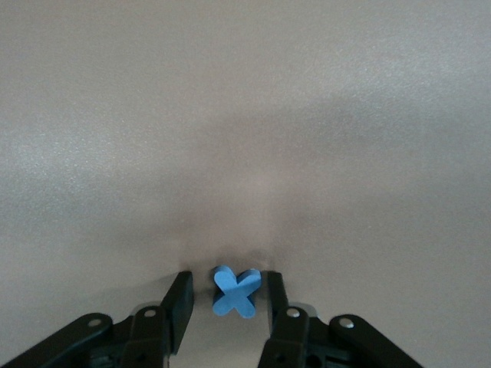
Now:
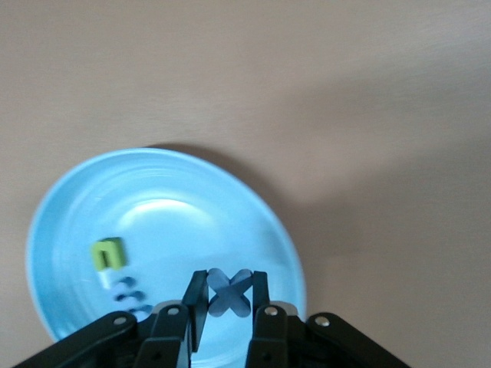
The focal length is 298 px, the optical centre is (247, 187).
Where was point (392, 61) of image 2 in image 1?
out of view
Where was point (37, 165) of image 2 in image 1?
out of view
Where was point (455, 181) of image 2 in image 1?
out of view
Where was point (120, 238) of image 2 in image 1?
out of view
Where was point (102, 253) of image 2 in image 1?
out of view
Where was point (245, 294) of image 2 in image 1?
moved
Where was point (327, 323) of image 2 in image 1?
on the gripper
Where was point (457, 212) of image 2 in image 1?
out of view
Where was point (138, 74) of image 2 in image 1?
out of view
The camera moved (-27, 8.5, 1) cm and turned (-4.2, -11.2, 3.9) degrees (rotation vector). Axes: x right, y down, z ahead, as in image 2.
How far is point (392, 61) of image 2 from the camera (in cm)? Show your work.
Same point in image 1: out of view, so can't triangulate
Depth ≈ 17.6 cm
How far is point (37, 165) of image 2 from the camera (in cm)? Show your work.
Same point in image 1: out of view, so can't triangulate
Depth ≈ 22.8 cm
